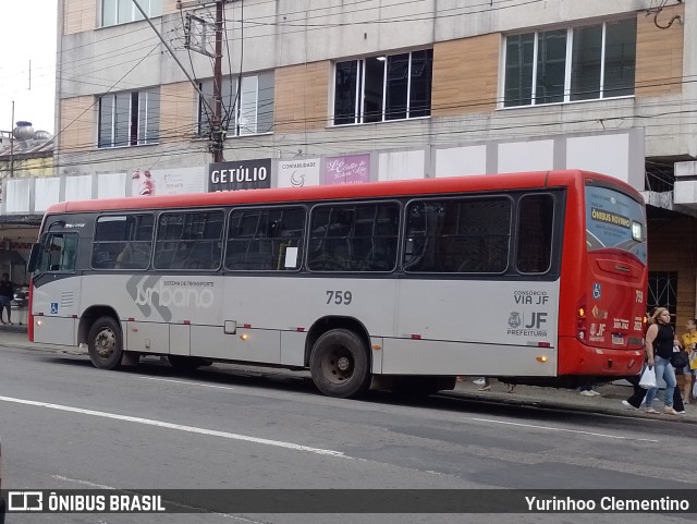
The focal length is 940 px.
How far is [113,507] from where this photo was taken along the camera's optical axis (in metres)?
7.33

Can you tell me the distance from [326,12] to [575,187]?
569 inches

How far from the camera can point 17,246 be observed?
120ft

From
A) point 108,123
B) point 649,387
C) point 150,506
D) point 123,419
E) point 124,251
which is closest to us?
point 150,506

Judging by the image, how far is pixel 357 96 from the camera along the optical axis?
978 inches

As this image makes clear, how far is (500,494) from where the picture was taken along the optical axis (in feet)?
26.5

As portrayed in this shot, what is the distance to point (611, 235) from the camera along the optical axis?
1320 centimetres

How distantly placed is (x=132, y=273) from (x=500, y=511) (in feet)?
38.7

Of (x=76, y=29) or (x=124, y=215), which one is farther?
(x=76, y=29)

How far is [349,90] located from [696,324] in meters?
11.4

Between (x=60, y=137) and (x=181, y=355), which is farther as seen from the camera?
(x=60, y=137)

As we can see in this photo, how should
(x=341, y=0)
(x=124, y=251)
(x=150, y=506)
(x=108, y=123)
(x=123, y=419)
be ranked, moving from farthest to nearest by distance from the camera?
(x=108, y=123) > (x=341, y=0) > (x=124, y=251) > (x=123, y=419) > (x=150, y=506)

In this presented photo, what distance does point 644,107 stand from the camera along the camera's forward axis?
768 inches

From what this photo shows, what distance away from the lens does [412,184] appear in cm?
1416

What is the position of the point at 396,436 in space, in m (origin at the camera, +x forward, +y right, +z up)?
(11.02, 0.57, -2.03)

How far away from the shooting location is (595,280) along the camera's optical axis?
12734 millimetres

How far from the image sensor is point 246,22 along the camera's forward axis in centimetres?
2741

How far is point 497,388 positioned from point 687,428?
5.03 m

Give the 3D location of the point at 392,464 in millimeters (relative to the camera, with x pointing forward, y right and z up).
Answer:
(9227, 431, -1979)

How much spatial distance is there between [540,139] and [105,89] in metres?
17.3

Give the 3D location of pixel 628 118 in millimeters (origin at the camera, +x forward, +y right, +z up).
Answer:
(19734, 5861, 3004)

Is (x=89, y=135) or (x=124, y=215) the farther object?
(x=89, y=135)

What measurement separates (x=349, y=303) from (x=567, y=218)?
12.5 feet
